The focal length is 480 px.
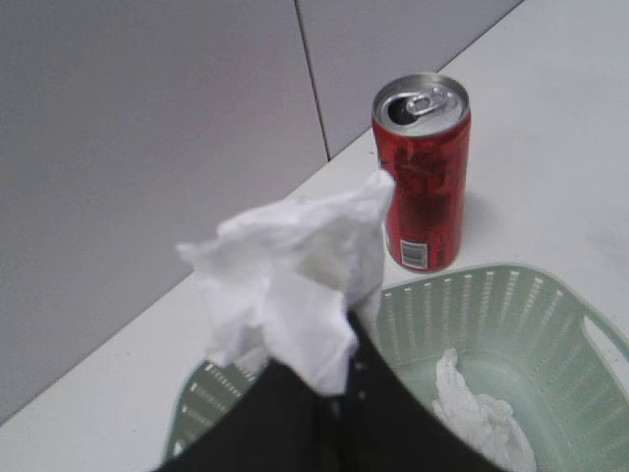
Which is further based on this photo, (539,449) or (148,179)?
(148,179)

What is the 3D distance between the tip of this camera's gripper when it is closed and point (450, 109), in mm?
183

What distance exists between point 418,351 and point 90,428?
0.223m

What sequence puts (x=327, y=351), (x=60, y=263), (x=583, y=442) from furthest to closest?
(x=60, y=263) > (x=583, y=442) > (x=327, y=351)

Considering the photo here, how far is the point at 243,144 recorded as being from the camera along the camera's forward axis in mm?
366

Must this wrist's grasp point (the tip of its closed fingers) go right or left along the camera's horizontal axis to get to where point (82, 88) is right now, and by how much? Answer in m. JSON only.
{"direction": "left", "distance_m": 0.129}

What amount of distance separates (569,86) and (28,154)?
1.440 ft

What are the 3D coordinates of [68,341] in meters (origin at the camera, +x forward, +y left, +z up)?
(0.354, 0.181, -0.087)

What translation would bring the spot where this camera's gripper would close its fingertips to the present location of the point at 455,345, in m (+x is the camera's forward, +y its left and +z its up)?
(0.187, -0.085, -0.046)

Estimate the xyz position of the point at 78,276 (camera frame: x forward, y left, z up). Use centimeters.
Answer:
(32.8, 16.1, -3.7)

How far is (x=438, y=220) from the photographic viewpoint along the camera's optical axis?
307 mm

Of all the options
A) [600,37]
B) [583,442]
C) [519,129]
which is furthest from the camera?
[600,37]

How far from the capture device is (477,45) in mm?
507

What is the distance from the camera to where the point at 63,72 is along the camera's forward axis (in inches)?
9.93

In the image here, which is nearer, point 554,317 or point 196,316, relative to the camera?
point 554,317

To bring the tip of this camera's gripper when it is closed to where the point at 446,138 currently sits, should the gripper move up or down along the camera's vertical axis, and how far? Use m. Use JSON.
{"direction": "up", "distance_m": 0.077}

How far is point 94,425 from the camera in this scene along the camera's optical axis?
1.073ft

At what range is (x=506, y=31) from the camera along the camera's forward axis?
20.15 inches

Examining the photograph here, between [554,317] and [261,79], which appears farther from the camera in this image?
[261,79]

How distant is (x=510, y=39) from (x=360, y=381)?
508 millimetres

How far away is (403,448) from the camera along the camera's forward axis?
66mm

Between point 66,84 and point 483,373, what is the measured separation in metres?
0.290

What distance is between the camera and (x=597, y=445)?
0.800ft

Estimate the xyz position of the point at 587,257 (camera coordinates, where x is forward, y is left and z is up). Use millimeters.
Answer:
(340, -189, -25)

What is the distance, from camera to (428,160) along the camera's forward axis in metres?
0.265

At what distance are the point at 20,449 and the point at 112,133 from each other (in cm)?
22.2

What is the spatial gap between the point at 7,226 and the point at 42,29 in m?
0.111
